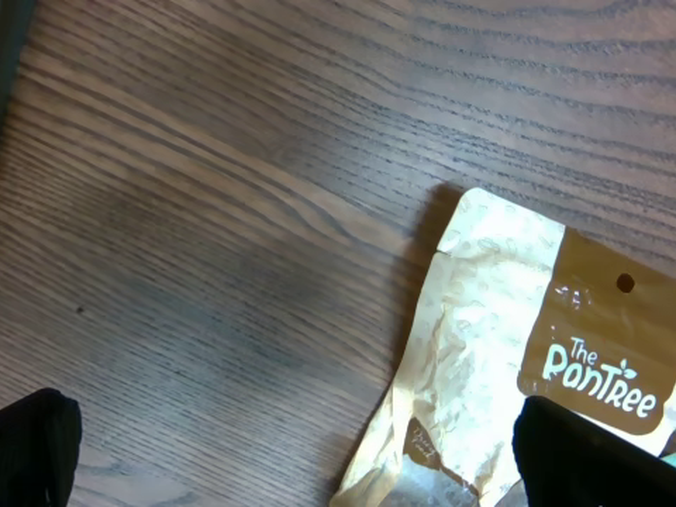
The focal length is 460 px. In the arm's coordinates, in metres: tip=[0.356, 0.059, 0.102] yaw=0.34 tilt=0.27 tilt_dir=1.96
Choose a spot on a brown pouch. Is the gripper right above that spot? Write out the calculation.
Brown pouch: at (558, 368)
Spot straight below the gripper: (294, 283)
Gap right in the image ≈ 0.101 m
Gap up in the image ≈ -0.022 m
Image right, in the arm's axes = (cos(yaw), sin(yaw)) = (cos(0.34), sin(0.34)) = (0.943, 0.333)
Image up, in the arm's axes = (-sin(yaw), cos(yaw)) = (-0.333, 0.943)
Move = gap right × image right + gap up × image up = 0.101 × (0.943, 0.333) + (-0.022) × (-0.333, 0.943) = (0.103, 0.013) m
Goal = tip + move = (0.356, 0.059) + (0.103, 0.013) = (0.459, 0.072) m
Distance to move = √(0.103² + 0.013²) = 0.104 m
Lined up (within 0.02 m)? 0.104 ≥ 0.02, so no
